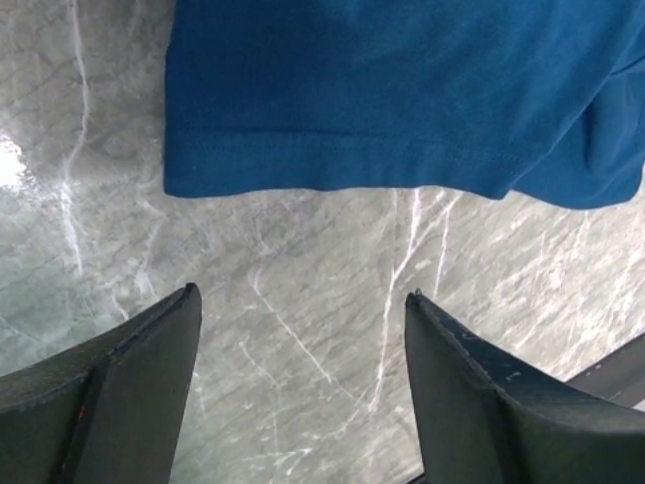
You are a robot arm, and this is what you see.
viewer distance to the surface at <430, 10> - 6 inches
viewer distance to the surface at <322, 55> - 6 inches
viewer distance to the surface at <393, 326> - 11 inches
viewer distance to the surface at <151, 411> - 4 inches
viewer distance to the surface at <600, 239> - 13 inches
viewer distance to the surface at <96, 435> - 3 inches
